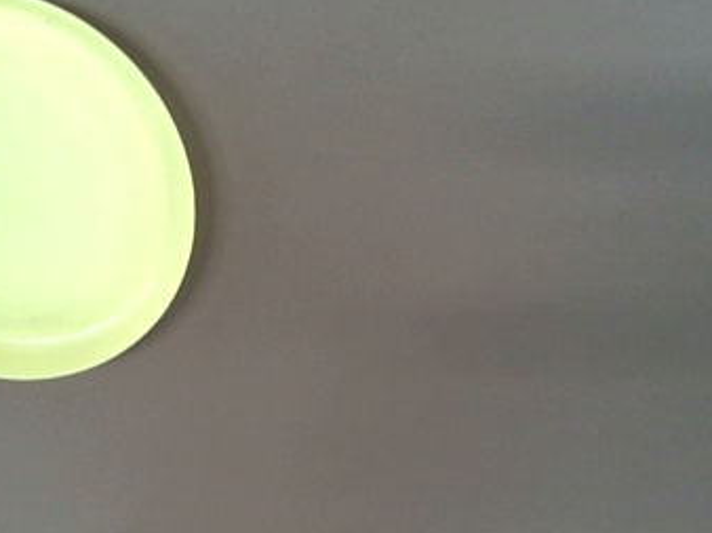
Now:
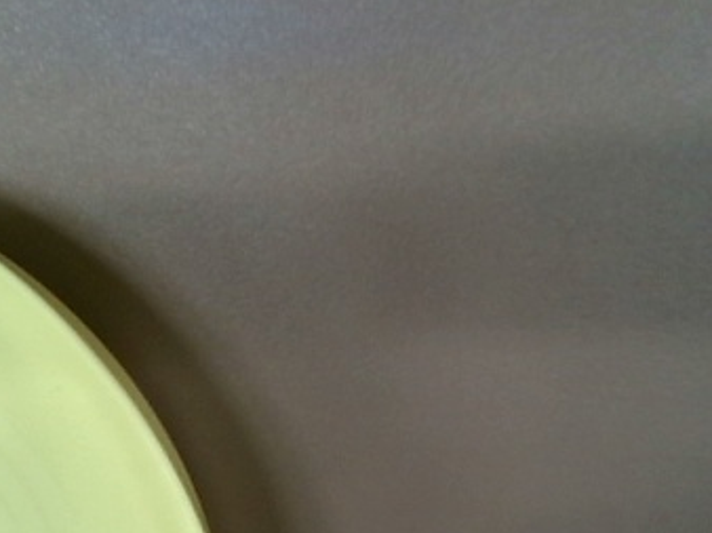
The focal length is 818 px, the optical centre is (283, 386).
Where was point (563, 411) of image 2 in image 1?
[317, 124]
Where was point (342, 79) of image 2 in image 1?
out of view
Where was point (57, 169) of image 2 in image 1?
[128, 15]
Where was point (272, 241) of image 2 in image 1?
[213, 51]
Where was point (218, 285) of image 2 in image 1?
[191, 67]
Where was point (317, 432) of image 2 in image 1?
[226, 130]
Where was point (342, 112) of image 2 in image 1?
[242, 4]
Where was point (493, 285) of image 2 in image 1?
[294, 74]
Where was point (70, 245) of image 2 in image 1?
[131, 47]
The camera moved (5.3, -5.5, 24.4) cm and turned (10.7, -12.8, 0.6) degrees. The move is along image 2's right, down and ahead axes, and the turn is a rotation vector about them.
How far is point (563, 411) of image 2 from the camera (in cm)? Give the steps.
Same point in image 1: (317, 124)
Lens distortion: small
Corrected for the turn = (317, 124) rotated by (-10.7, 12.8, -0.6) degrees = (498, 278)
Shift in y = 278 - 411 = -133 px
Pixels from centre = 278 - 386 = -108 px
Depth = (focal length * move down - pixels from centre * move ahead) / shift = (818 * (-5.5) - (-108) * 24.4) / (-133) = (-4499 - (-2635.2)) / (-133) = -1863.8 / (-133) = 14.0 cm
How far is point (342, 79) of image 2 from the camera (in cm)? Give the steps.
Same point in image 1: out of view, so can't triangulate
Depth by eye ≈ 12.6 cm
